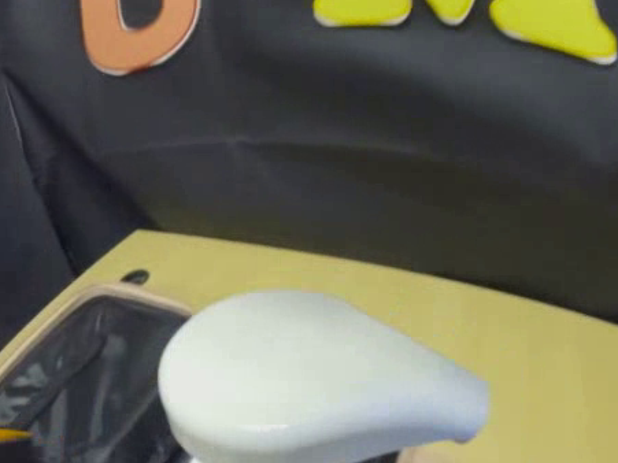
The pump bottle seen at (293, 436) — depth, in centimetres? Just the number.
6.0
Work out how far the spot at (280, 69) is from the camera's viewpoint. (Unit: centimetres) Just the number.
51.1
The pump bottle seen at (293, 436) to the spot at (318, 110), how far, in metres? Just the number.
0.515
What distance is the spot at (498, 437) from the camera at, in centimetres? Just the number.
34.6
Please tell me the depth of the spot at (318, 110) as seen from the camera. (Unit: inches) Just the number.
21.0
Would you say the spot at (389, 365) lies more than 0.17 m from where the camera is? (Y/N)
N
